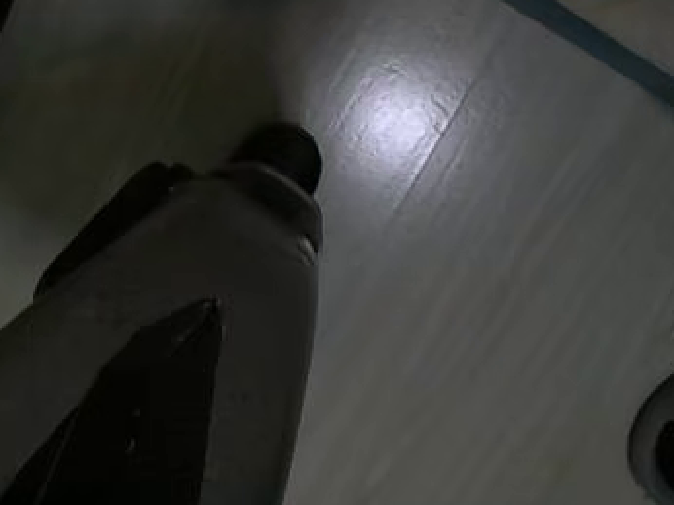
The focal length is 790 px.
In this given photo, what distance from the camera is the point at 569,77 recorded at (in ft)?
1.91

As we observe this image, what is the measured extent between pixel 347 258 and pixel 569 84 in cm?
21.7

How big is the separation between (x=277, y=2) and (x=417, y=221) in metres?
0.20

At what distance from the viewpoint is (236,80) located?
58.9 centimetres

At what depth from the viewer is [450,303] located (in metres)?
0.64

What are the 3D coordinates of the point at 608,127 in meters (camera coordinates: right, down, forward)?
(0.210, -0.096, 0.593)

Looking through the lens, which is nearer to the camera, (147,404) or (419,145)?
(147,404)

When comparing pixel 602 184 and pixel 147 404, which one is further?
pixel 602 184

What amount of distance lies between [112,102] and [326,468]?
34.5 centimetres

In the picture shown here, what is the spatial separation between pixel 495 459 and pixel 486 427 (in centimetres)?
3.1

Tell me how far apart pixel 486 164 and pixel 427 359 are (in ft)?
0.56

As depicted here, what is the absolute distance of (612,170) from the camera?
60.5cm

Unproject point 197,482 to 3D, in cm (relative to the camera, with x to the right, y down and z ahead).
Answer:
(-1.7, 2.9, 10.1)

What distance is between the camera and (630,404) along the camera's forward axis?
67.1 cm

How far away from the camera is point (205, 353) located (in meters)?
0.11

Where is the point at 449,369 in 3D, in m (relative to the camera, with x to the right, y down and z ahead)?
(0.094, 0.097, 0.659)

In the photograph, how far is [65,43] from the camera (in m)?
0.58

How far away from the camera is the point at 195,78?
588 millimetres

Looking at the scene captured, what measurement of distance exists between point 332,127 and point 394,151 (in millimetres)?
51

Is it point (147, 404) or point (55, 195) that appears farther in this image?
point (55, 195)

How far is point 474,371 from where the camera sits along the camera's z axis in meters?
0.66
